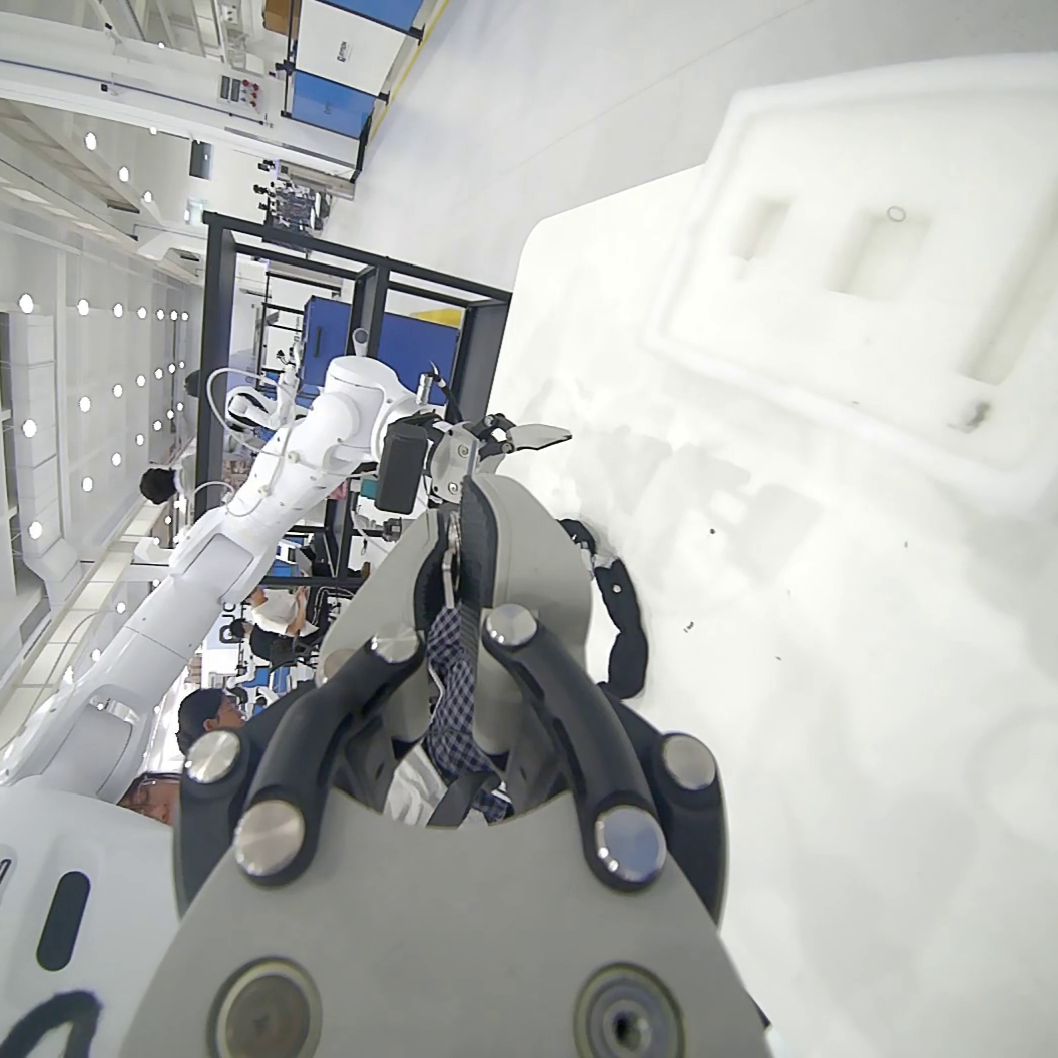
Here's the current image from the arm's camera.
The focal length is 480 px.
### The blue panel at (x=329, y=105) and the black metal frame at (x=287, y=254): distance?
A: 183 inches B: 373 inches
A: 183 inches

